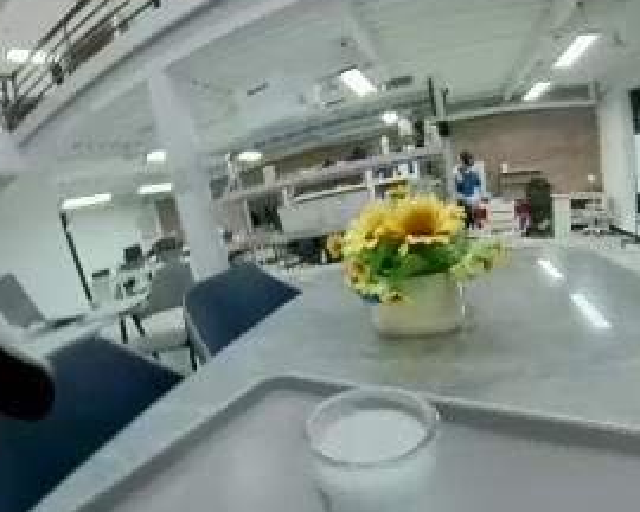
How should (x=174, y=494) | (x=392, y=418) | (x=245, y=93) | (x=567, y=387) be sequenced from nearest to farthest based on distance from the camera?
(x=392, y=418) < (x=174, y=494) < (x=567, y=387) < (x=245, y=93)

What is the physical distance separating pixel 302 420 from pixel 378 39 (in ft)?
13.503

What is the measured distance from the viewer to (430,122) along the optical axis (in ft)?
7.979

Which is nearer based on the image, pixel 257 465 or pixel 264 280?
pixel 257 465

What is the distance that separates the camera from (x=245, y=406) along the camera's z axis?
30.2 centimetres

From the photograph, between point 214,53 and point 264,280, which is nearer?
point 264,280

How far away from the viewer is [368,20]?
3.088m

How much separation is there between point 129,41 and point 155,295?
231.9 cm

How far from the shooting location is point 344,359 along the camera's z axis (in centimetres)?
41.5

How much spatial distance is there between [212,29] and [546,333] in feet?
10.032

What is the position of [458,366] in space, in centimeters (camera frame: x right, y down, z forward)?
(14.5, 10.8, 35.0)

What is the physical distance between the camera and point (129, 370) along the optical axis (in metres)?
0.470

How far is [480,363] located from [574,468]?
7.07 inches

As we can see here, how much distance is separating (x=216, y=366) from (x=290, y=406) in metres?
0.211

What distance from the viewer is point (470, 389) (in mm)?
302

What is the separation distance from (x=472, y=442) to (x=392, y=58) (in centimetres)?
479.1

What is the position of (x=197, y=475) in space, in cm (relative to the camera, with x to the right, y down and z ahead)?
(-8.7, 15.8, 21.6)

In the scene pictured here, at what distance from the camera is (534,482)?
0.541 ft

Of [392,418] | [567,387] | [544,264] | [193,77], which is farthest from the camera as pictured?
[193,77]

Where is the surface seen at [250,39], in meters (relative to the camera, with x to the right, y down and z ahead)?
(-0.513, -1.791, 2.807)

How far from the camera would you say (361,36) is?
3.345m

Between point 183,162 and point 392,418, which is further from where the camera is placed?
point 183,162

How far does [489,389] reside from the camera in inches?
11.62
